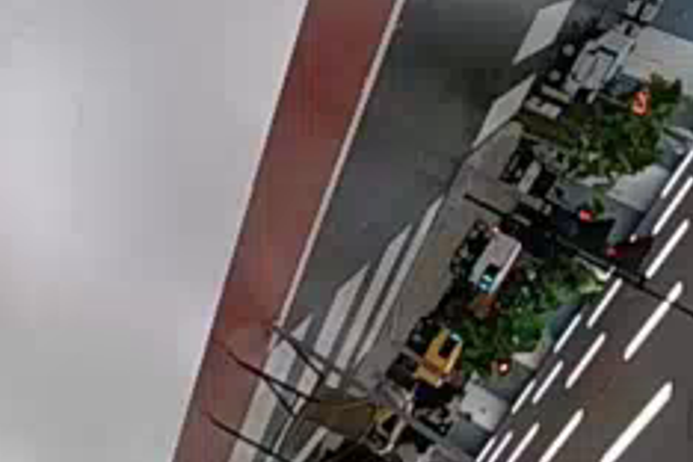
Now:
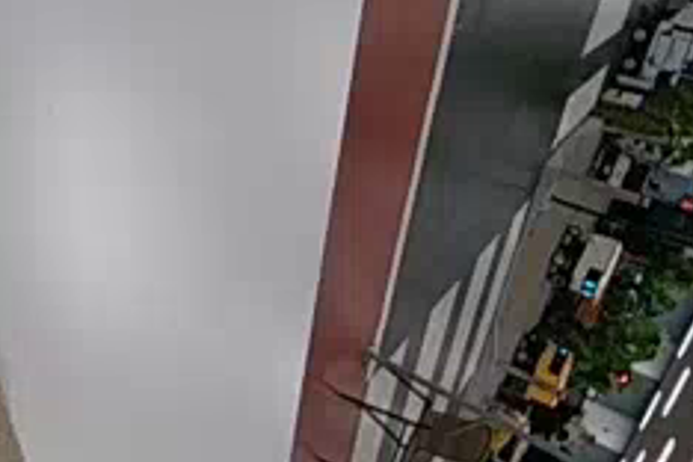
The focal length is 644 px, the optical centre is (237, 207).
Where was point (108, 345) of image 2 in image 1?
[12, 369]
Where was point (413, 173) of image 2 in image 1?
[338, 158]
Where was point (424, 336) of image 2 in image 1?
[329, 312]
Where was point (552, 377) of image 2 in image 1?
[440, 360]
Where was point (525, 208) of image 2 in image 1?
[440, 201]
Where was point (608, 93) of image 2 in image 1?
[531, 101]
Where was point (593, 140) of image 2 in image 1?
[511, 144]
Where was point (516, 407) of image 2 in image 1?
[404, 384]
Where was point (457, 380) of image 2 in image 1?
[352, 357]
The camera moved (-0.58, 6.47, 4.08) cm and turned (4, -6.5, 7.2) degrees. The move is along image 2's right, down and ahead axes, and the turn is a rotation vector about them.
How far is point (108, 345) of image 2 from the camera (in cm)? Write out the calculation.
In image 1: (12, 369)
Lens distortion: small
Corrected for the turn = (12, 369) rotated by (-4, 6.5, -7.2) degrees = (112, 434)
Shift in y = 434 - 345 = 89 px
Pixels from centre = 434 - 207 = 227 px
Depth = (focal length × move down - pixels from centre × move ahead) / shift = (644 × 6.47 - 227 × 4.08) / 89 = (4166.68 - 926.16) / 89 = 3240.52 / 89 = 36.4 cm
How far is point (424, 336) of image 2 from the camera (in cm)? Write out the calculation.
In image 1: (329, 312)
Lens distortion: small
Corrected for the turn = (329, 312) rotated by (-4, 6.5, -7.2) degrees = (423, 344)
Shift in y = 344 - 336 = 8 px, too small to triangulate
Depth ≈ 454.5 cm
